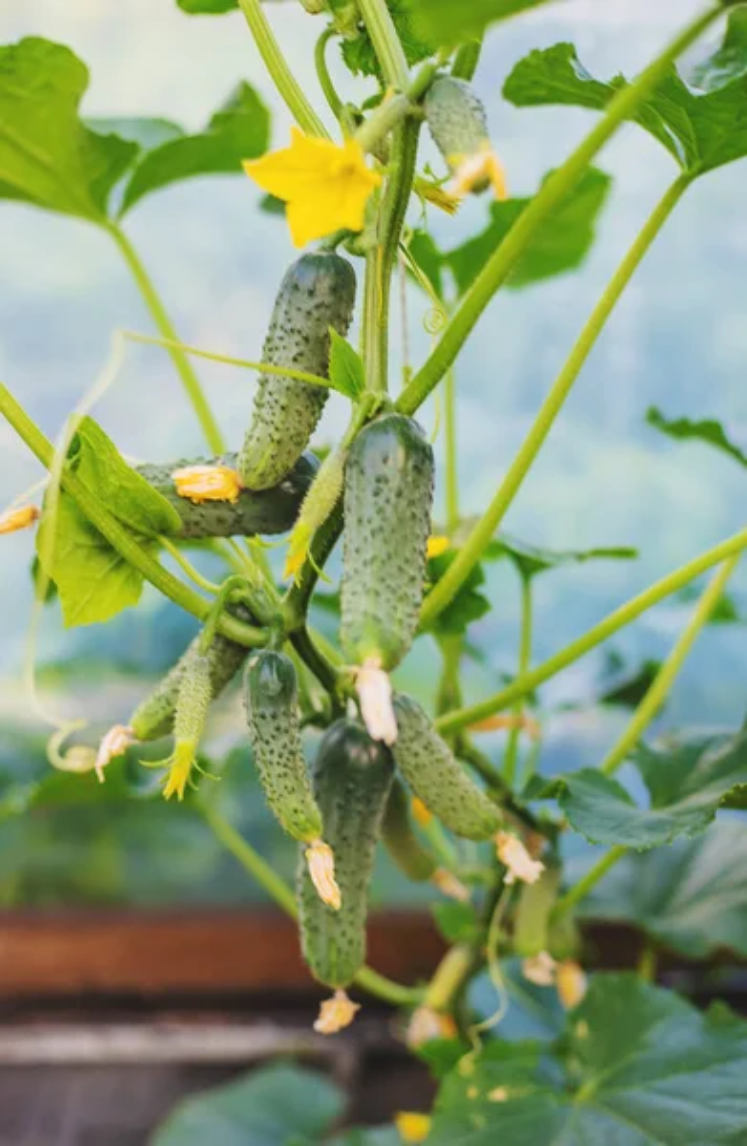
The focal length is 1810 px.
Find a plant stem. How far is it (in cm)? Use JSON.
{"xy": [551, 409], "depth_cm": 70.4}
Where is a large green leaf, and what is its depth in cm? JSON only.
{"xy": [547, 239], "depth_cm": 93.7}
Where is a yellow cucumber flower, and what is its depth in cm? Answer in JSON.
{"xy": [318, 184], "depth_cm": 56.9}
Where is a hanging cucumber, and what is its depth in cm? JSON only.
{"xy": [350, 845], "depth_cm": 68.5}
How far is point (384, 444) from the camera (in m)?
0.60
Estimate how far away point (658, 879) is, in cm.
101.0
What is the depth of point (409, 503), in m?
0.61
